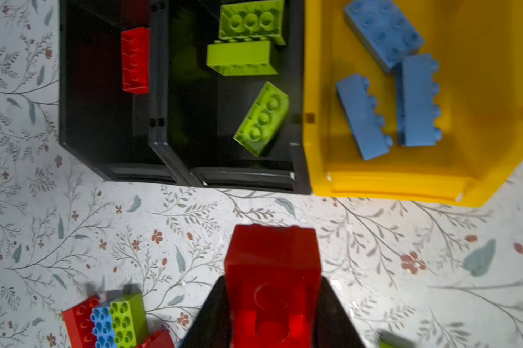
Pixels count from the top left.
Q1. Calling sorted(objects, key=lambda o: o.y) on pixel coordinates with y pointing down, which is last, the red lego at (75, 316) or the green brick at (263, 120)?
A1. The red lego.

Q2. From the camera, which is not to the right of the other, the green brick at (263, 120) or the red lego at (75, 316)?
A2. The red lego.

Q3. Suppose the robot spins its wrist half a turn around the camera's viewing axis. Would the red lego at (75, 316) then appear left or right of the green brick at (263, 120)?
A3. Right.

